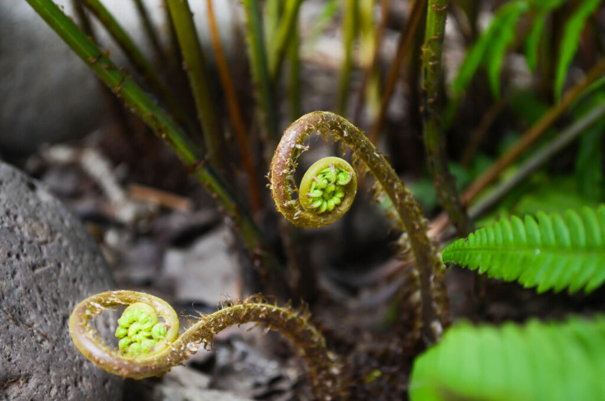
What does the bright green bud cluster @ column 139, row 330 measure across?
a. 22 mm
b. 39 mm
a. 22 mm
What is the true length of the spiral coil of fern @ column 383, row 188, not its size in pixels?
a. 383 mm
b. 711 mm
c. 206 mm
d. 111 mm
d. 111 mm
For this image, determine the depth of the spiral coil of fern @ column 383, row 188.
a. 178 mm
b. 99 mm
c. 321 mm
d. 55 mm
c. 321 mm
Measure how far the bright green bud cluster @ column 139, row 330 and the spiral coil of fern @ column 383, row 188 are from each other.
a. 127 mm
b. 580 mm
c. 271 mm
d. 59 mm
a. 127 mm
